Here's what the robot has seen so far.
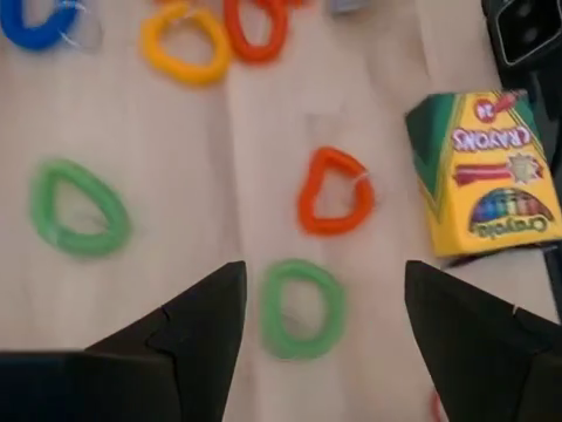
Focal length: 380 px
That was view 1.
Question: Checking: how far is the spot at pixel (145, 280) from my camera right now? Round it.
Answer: 20 centimeters

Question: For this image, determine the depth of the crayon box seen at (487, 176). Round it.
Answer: 22 centimeters

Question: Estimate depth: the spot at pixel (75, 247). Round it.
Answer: 19 centimeters

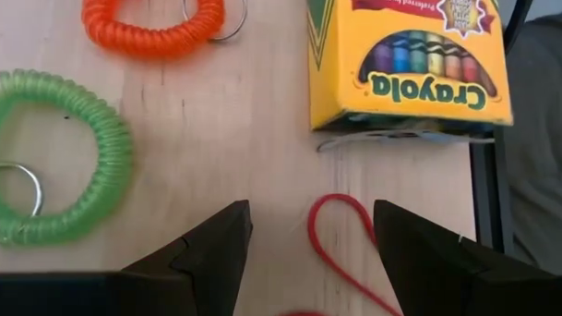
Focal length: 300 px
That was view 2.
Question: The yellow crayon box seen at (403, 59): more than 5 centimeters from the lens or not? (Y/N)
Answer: Y

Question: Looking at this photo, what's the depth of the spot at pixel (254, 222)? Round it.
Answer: 11 centimeters

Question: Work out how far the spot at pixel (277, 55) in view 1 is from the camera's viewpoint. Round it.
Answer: 24 centimeters

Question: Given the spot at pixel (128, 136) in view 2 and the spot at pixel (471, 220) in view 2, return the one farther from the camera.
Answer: the spot at pixel (471, 220) in view 2

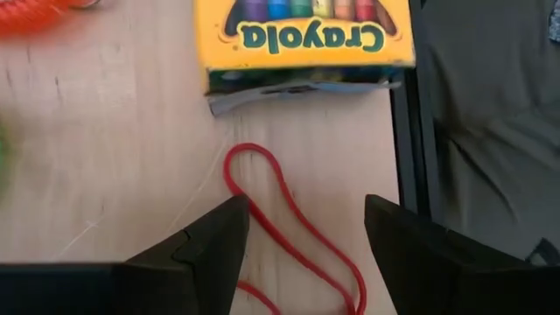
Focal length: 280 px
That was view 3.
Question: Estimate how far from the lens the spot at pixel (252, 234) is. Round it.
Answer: 10 centimeters

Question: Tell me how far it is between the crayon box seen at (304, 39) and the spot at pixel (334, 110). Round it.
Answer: 4 centimeters

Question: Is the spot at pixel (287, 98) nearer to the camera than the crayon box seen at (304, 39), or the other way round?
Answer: the crayon box seen at (304, 39)

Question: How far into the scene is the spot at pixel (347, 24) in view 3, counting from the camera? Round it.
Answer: 9 centimeters

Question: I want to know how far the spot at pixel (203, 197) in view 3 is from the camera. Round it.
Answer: 10 centimeters

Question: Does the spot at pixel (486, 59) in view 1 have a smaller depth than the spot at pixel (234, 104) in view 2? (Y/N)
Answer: N

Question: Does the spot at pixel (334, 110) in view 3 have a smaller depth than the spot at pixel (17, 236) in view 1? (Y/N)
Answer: Y

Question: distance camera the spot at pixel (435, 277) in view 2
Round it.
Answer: 7 centimeters

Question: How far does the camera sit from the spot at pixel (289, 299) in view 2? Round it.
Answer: 11 centimeters

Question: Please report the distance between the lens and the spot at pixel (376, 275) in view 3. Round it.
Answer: 11 centimeters

